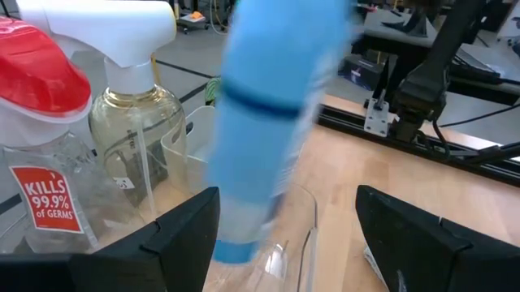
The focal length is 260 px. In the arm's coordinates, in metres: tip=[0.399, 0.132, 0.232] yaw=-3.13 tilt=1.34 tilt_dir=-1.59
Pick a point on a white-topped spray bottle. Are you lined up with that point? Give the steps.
White-topped spray bottle: at (123, 28)
Spot straight below the gripper: below the picture
Gap right in the picture: about -0.104 m
Gap up in the picture: about 0.100 m
Picture right, in the arm's axes = (cos(yaw), sin(yaw)) = (cos(-3.13), sin(-3.13)) = (-1.000, -0.012)
Picture up, in the arm's axes = (-sin(yaw), cos(yaw)) = (0.012, -1.000)
Move = gap right * picture right + gap up * picture up = -0.104 * (-1.000, -0.012) + 0.100 * (0.012, -1.000) = (0.105, -0.099) m
Target = tip + move = (0.399, 0.132) + (0.105, -0.099) = (0.504, 0.033) m
Length of the move = sqrt(0.105^2 + (-0.099)^2) = 0.144 m
Lined up (within 0.02 m)? 0.144 >= 0.02, so no
